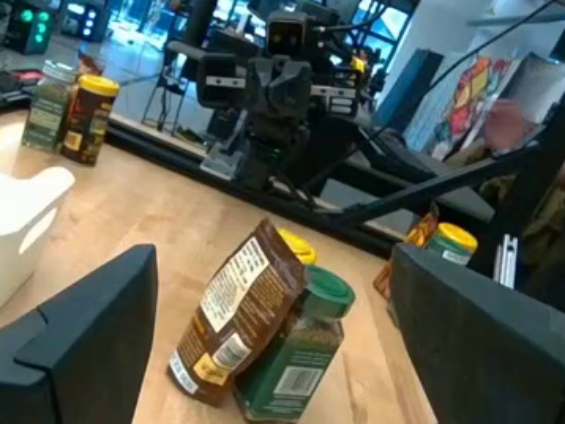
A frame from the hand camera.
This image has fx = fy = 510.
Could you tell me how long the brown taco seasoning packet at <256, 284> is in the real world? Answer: It's about 12.1 centimetres long.
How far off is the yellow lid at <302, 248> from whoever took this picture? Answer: The camera is 35.8 centimetres from the yellow lid at <302, 248>.
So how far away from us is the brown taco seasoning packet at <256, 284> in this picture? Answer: 33.1 centimetres.
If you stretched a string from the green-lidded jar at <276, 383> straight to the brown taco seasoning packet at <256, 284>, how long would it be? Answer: It's about 6.8 centimetres.
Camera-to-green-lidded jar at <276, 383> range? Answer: Roughly 33.6 centimetres from the viewpoint.
